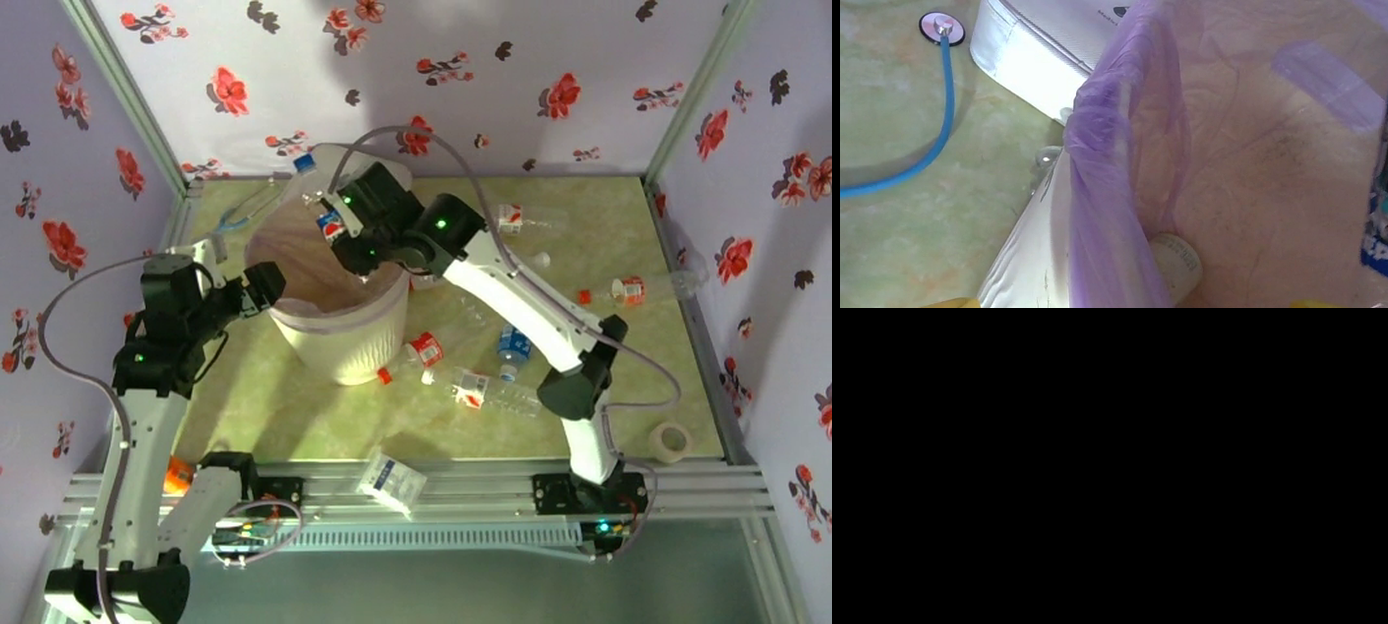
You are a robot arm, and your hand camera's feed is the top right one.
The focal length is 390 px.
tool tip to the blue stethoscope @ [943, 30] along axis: 37 centimetres.
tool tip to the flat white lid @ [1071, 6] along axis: 37 centimetres.
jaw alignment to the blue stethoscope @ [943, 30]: Left: 21 centimetres, up: 0 centimetres.
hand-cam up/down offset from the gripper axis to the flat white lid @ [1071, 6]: Up: 3 centimetres.
